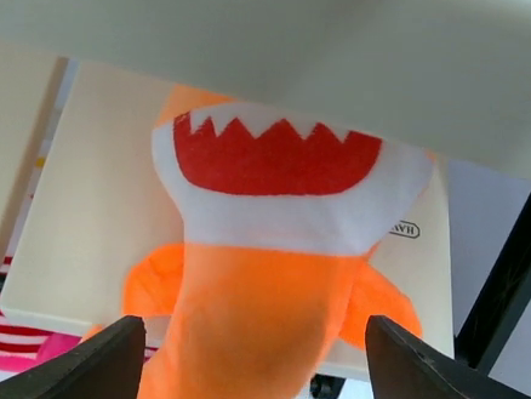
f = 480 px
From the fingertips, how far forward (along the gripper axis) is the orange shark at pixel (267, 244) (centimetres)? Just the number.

3.3

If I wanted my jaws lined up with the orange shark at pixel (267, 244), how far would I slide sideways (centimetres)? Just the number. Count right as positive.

+0.4

